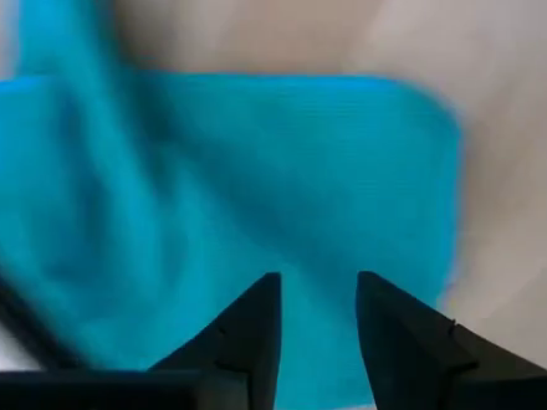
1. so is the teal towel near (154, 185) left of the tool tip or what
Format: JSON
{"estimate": true}
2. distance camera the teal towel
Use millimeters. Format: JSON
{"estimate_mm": 166}
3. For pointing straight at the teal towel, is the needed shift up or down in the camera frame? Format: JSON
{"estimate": "up"}
